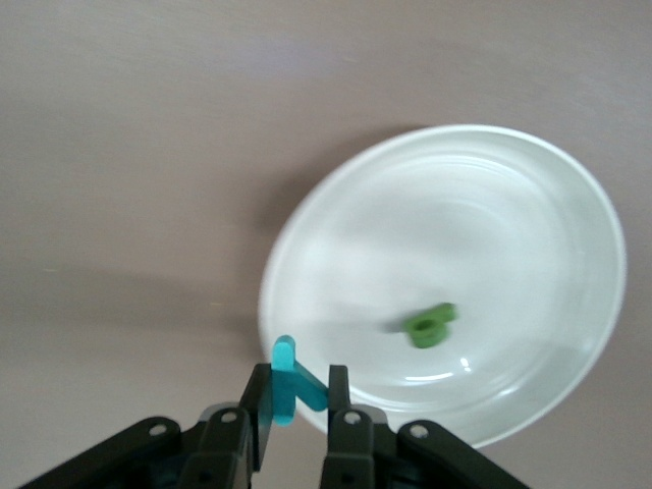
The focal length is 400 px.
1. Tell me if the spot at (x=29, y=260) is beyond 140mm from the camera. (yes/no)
yes
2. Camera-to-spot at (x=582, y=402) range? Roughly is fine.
I'd estimate 273mm.
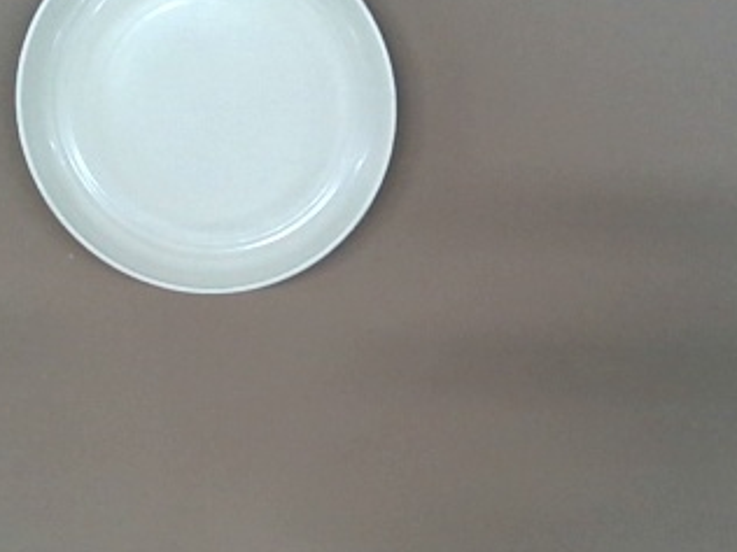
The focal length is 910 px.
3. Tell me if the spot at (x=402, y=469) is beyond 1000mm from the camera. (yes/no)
no
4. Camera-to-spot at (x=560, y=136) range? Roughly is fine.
I'd estimate 508mm.
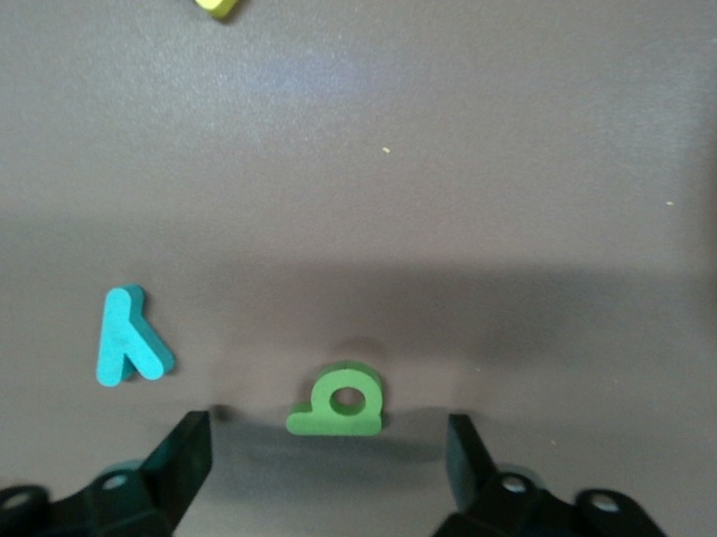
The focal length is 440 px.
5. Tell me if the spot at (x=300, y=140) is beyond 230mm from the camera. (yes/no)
no
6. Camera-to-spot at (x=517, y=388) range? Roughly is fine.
I'd estimate 149mm.
